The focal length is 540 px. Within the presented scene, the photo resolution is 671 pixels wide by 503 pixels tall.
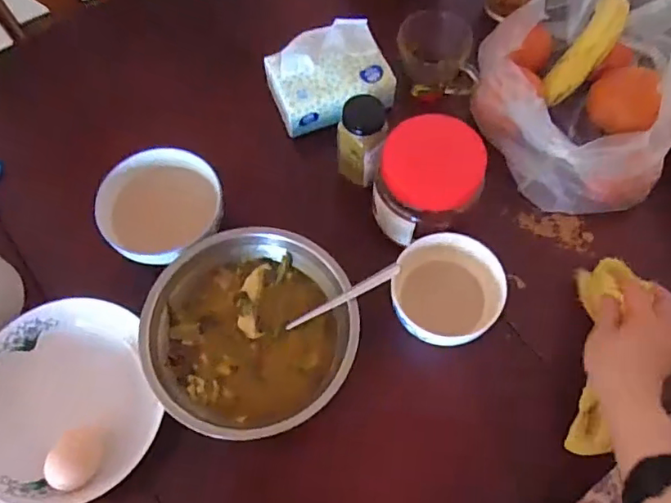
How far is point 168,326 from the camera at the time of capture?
20.64 inches

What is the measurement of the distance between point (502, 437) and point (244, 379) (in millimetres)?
267

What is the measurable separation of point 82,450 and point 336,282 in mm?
276

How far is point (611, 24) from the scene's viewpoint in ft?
2.04

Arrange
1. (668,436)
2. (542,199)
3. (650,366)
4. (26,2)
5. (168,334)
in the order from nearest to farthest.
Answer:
(668,436) → (650,366) → (168,334) → (542,199) → (26,2)

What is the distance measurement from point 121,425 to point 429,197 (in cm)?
36.8

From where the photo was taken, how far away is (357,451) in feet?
1.83

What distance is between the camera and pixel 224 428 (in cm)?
47.3

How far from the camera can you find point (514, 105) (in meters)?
0.58

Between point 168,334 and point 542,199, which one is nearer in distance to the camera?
point 168,334

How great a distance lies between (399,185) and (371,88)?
0.523 feet

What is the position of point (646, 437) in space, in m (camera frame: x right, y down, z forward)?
(0.238, 0.143, 0.407)

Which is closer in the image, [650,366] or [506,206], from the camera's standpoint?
[650,366]

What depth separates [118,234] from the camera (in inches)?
22.63

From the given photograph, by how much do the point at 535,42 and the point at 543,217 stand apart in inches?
7.79

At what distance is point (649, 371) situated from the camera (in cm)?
45.3

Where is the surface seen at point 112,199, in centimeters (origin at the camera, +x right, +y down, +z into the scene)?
(-23.0, -5.3, 56.7)

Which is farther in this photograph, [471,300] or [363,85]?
[363,85]

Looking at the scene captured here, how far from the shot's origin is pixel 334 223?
0.62m

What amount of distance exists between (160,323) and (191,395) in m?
0.07

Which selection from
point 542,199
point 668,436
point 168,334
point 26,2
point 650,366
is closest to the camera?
point 668,436

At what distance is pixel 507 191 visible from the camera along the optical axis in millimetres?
613

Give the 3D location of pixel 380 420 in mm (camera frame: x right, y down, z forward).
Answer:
(48, 178, 562)
